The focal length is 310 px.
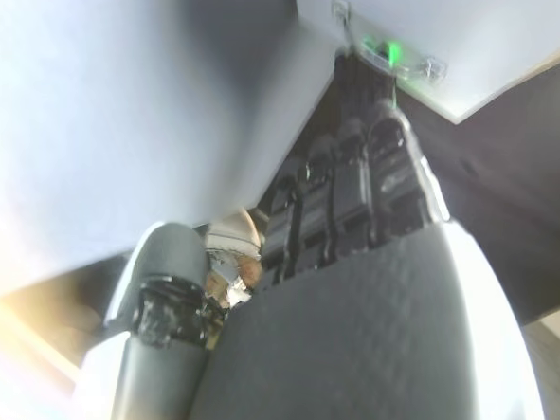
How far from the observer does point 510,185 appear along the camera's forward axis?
856 mm

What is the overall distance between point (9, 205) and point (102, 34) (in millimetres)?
137

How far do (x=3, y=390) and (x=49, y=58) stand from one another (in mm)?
470

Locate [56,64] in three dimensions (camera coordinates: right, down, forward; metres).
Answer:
(-0.137, -0.089, 0.205)

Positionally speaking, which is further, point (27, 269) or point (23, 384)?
point (23, 384)

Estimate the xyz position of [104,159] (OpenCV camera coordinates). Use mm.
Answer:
(-154, -44, 291)

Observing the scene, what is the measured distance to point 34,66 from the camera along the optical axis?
195mm

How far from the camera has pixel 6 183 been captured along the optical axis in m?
0.223

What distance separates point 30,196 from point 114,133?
3.15 inches

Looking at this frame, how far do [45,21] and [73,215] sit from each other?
16.8cm

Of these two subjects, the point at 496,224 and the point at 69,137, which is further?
the point at 496,224

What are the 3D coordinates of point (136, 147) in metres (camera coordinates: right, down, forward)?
(-0.139, -0.060, 0.320)

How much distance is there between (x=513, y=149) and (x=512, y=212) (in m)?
0.224

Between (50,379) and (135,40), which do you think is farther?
(50,379)

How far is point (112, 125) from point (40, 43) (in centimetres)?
8.8

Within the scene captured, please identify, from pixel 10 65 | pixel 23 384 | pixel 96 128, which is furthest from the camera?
pixel 23 384

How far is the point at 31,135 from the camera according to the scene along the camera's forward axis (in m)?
0.219

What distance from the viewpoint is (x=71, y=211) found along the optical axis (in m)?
0.295

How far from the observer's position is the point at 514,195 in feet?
2.847

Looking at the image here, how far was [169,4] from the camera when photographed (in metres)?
0.248

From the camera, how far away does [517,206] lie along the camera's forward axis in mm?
881

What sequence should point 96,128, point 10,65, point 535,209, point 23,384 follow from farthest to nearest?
1. point 535,209
2. point 23,384
3. point 96,128
4. point 10,65

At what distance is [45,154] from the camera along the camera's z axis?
236 millimetres
